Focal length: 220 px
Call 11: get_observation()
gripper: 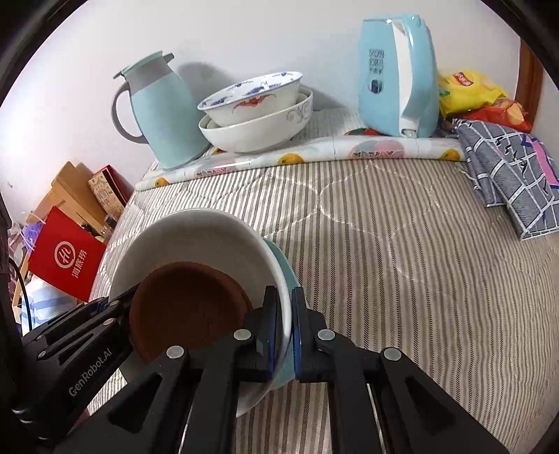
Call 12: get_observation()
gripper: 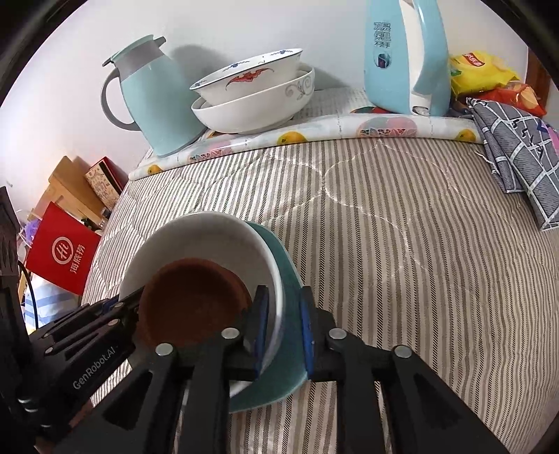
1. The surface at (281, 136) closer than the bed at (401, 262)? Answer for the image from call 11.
No
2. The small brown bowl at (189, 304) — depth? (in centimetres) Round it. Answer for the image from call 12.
About 12cm
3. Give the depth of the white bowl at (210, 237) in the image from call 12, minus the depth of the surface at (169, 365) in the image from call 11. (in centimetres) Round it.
8cm
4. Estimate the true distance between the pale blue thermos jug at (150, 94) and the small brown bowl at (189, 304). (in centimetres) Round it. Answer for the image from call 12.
About 35cm
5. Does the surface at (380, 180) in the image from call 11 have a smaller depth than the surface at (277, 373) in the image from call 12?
No
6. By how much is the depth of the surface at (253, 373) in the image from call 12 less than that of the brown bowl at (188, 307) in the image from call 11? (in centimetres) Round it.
5cm
